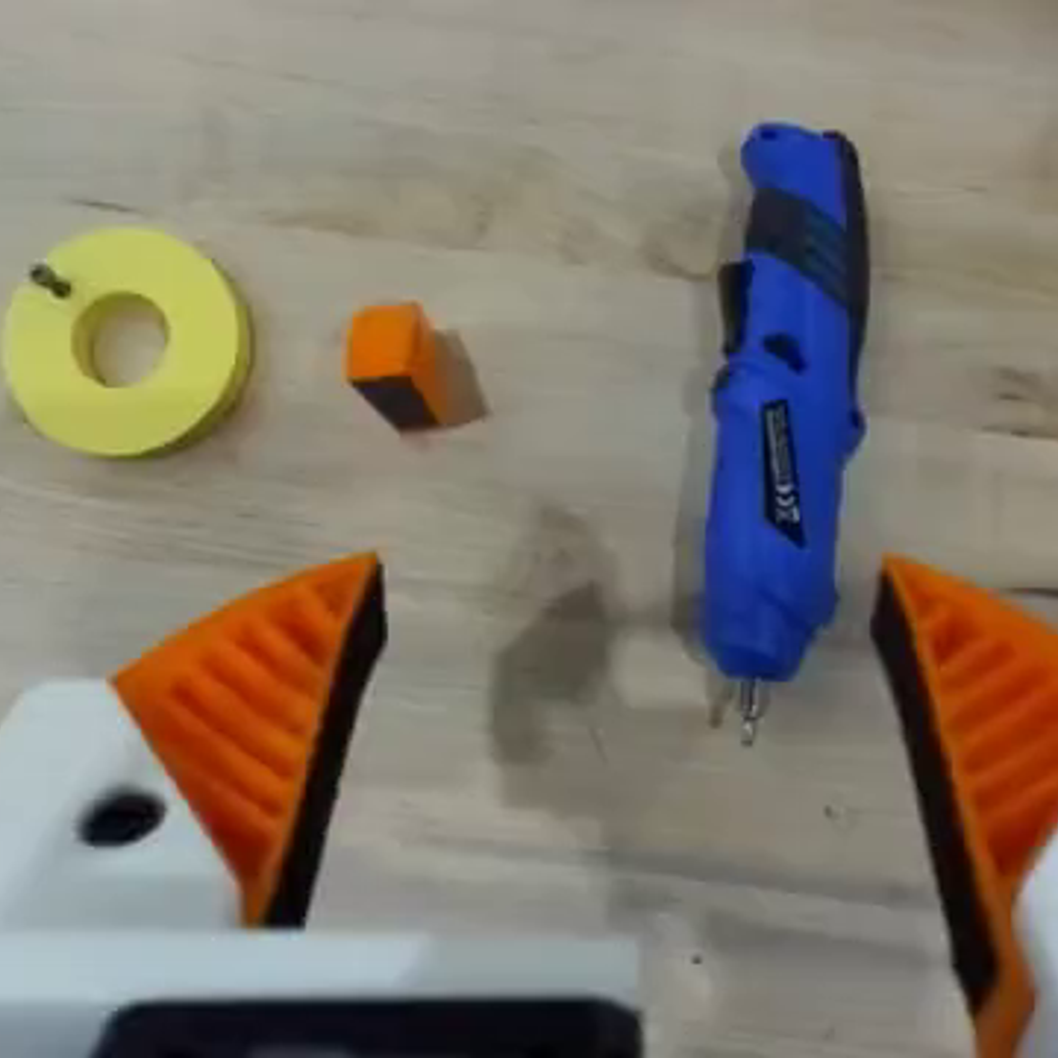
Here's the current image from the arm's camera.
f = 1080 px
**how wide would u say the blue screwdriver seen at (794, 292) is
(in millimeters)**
52 mm

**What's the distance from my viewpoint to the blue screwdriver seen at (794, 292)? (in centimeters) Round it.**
39 cm

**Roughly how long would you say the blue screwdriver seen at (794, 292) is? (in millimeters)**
204 mm

